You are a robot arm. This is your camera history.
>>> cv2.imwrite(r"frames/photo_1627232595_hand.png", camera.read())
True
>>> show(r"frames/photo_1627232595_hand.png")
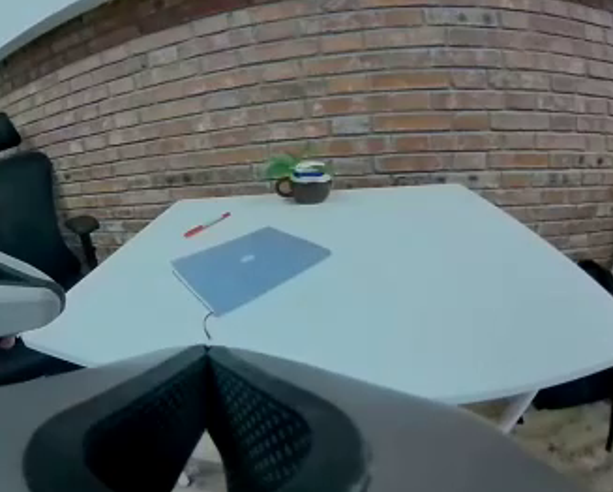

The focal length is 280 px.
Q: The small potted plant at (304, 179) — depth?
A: 659 mm.
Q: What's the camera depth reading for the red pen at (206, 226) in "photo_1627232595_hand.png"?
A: 594 mm.
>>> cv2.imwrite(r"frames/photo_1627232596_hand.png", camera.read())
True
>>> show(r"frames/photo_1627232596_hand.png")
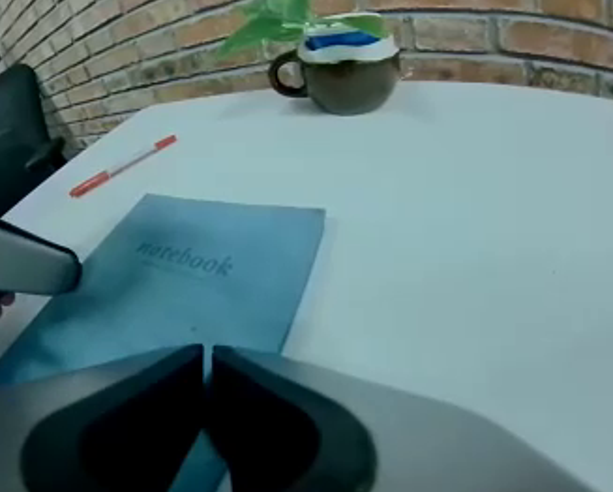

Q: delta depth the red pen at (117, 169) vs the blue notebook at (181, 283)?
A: 115 mm.
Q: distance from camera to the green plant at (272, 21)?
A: 211 mm.
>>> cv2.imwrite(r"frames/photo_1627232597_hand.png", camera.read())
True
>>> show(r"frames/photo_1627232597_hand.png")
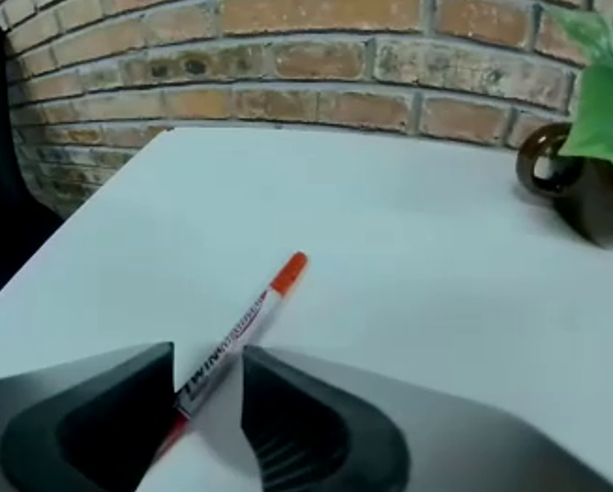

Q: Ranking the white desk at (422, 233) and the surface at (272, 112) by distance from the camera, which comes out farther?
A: The surface at (272, 112).
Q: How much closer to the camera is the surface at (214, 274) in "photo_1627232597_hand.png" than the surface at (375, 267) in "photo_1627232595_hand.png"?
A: 286 mm.
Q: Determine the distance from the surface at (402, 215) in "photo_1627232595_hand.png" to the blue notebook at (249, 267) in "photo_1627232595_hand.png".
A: 344 mm.
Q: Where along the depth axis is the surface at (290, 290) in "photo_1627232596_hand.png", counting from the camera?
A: 142 mm.
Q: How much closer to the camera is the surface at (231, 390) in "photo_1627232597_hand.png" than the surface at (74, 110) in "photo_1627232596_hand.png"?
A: 549 mm.
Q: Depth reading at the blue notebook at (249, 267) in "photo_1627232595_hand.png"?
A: 437 mm.
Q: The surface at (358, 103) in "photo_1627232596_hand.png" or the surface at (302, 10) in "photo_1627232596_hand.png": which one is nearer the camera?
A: The surface at (302, 10) in "photo_1627232596_hand.png".
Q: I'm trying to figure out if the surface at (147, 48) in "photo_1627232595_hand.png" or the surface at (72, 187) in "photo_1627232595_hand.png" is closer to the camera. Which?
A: The surface at (147, 48) in "photo_1627232595_hand.png".
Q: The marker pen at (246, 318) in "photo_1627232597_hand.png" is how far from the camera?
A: 130 mm.
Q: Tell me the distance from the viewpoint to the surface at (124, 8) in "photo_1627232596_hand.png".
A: 391 mm.
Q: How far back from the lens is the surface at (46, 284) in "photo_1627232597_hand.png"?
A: 129 mm.
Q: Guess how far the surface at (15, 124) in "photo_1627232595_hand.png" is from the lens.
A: 752 mm.
